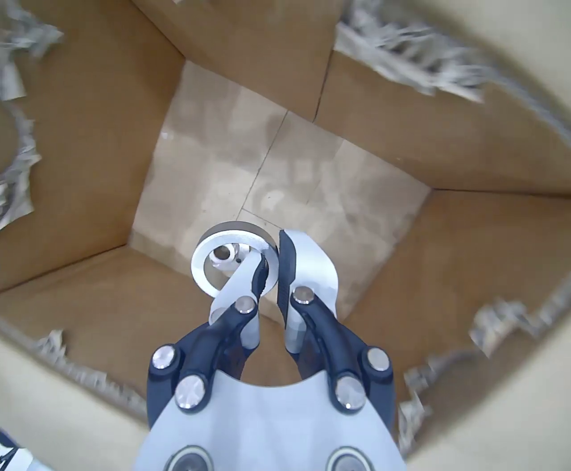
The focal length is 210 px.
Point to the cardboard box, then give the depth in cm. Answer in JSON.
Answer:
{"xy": [88, 156], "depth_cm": 17.0}

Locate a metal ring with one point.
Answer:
(199, 269)

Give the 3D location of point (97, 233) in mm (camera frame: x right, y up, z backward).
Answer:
(-190, 4, -220)

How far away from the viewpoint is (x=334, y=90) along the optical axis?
0.132 metres

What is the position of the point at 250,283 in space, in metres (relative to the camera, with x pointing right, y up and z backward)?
(-0.014, -0.022, -0.101)

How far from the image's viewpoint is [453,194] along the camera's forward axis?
0.188m

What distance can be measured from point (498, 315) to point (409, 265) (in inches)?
3.87

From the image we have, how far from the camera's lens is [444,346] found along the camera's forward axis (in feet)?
0.422

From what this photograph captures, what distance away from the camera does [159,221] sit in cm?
26.2

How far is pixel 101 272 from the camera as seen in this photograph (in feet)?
0.719

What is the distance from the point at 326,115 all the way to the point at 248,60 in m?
0.074

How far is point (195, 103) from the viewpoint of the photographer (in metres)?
0.226

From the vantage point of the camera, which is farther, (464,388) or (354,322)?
(354,322)

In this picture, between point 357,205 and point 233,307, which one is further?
point 357,205

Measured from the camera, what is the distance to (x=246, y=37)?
120 mm

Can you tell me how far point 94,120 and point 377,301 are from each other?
11.76 inches

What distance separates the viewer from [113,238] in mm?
248

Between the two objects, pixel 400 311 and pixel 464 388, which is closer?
pixel 464 388

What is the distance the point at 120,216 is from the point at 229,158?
139 millimetres
